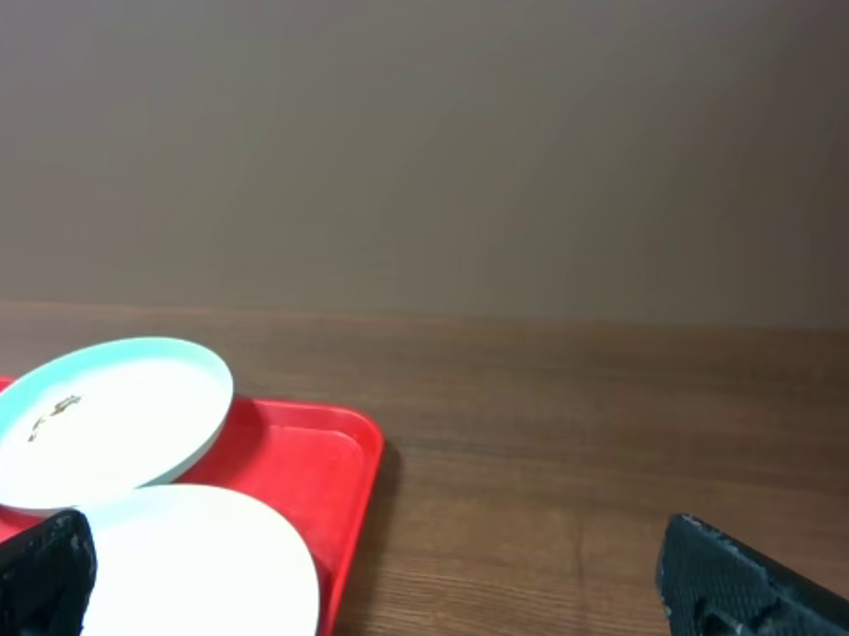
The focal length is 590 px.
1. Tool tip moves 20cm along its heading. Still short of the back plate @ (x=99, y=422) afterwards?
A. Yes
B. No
A. Yes
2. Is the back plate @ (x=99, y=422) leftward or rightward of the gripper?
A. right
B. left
B. left
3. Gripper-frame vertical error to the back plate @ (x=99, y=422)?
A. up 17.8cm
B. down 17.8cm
B. down 17.8cm
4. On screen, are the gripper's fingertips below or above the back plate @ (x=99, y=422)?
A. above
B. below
B. below
